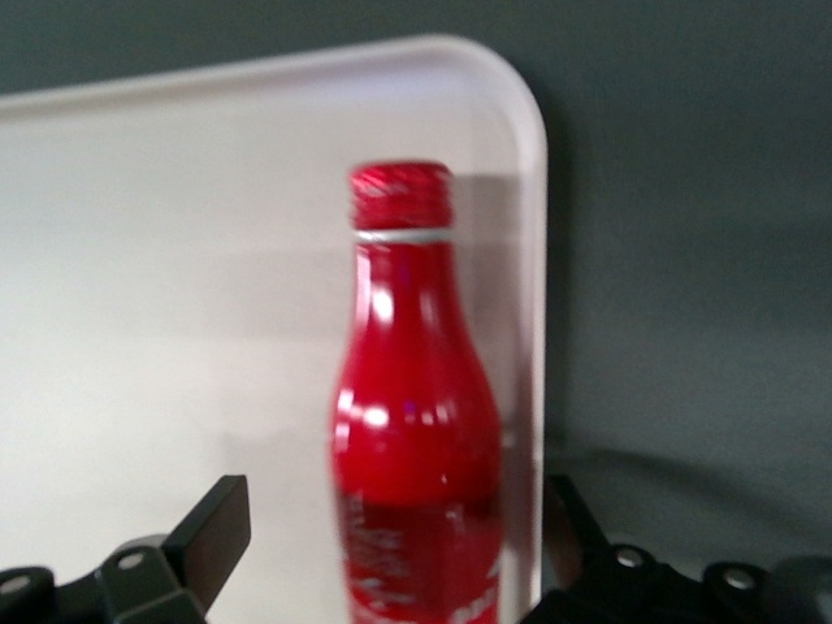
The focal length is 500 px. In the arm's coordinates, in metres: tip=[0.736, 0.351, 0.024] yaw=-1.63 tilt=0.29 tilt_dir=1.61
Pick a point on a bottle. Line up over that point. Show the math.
Bottle: pixel (416, 429)
Going straight down, the gripper lands at: (390, 484)
Gap right in the picture ≈ 0.012 m
Gap up in the picture ≈ 0.023 m
Picture right, in the arm's axes = (cos(yaw), sin(yaw)) = (cos(-1.63), sin(-1.63)) = (-0.059, -0.998)
Picture up, in the arm's axes = (-sin(yaw), cos(yaw)) = (0.998, -0.059)
Move = gap right × picture right + gap up × picture up = 0.012 × (-0.059, -0.998) + 0.023 × (0.998, -0.059) = (0.022, -0.013) m
Target = tip + move = (0.736, 0.351) + (0.022, -0.013) = (0.758, 0.338) m
Distance to move = √(0.022² + (-0.013)²) = 0.026 m
Lined up before moving (within 0.02 m)? 0.026 ≥ 0.02, so no
